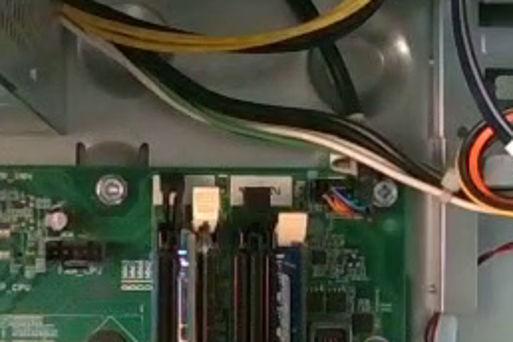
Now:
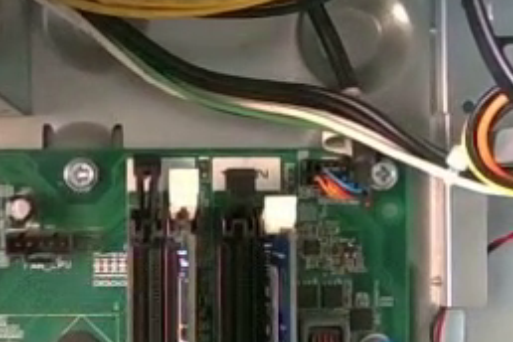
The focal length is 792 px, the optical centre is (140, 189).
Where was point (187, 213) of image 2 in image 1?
[209, 227]
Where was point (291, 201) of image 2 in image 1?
[302, 217]
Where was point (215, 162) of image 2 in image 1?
[233, 179]
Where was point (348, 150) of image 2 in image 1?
[354, 170]
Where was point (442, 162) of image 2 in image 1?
[437, 183]
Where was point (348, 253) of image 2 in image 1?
[352, 263]
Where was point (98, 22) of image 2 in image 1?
[131, 54]
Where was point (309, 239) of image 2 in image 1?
[316, 250]
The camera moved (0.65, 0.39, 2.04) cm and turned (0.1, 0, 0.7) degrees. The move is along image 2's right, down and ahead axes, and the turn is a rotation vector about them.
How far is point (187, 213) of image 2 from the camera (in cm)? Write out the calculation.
Same point in image 1: (209, 227)
Lens distortion: small
Corrected for the turn = (209, 227) rotated by (-0.1, 0, -0.7) degrees = (209, 228)
Shift in x = 209 - 187 = 22 px
Pixels from centre = 209 - 140 = 69 px
Depth = (focal length * move right - pixels from centre * move ahead) / shift = (792 * 0.65 - 69 * 2.04) / 22 = (514.8 - 140.76) / 22 = 374.04 / 22 = 17.0 cm
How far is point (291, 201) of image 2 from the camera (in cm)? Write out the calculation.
Same point in image 1: (302, 217)
Lens distortion: small
Corrected for the turn = (302, 217) rotated by (-0.1, 0, -0.7) degrees = (302, 216)
Shift in y = 216 - 201 = 15 px
Pixels from centre = 216 - 189 = 27 px
Depth = (focal length * move down - pixels from centre * move ahead) / shift = (792 * 0.39 - 27 * 2.04) / 15 = (308.88 - 55.08) / 15 = 253.8 / 15 = 16.9 cm
